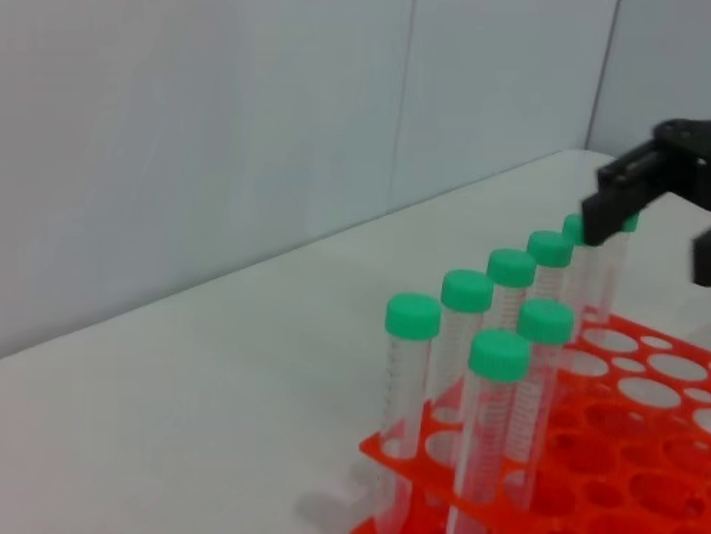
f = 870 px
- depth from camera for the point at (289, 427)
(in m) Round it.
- Roughly 0.45m from the viewpoint.
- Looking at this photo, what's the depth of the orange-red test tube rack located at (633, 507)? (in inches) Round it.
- 13in.
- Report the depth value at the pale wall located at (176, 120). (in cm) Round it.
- 54cm, roughly.
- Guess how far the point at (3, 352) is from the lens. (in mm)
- 490mm or so.
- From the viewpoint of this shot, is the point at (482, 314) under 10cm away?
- nope
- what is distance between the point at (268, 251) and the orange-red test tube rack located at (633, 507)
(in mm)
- It's about 360mm.
